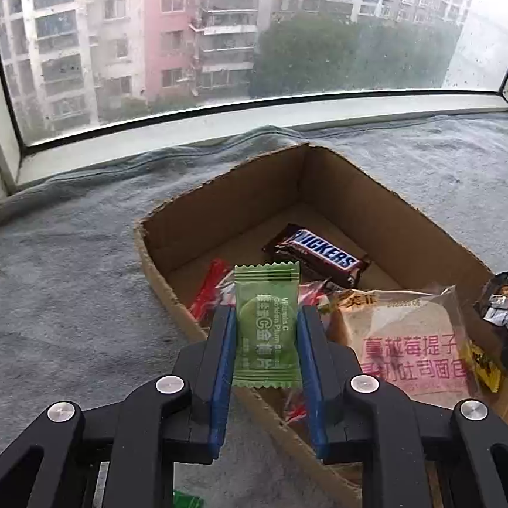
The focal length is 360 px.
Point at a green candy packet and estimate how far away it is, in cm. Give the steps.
Pixel: (265, 289)
Edge pixels: (266, 264), (266, 387)
Apparent size = 387 - 264 = 123 px
Real size ≈ 4.5 cm
Depth = focal length · real size / apparent size = 360 · 4.5 / 123 = 13.2 cm
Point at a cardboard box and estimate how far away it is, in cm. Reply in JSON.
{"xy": [310, 186], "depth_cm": 31.3}
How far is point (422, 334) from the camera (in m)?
0.198
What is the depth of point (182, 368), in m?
0.086
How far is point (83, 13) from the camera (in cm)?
24.9
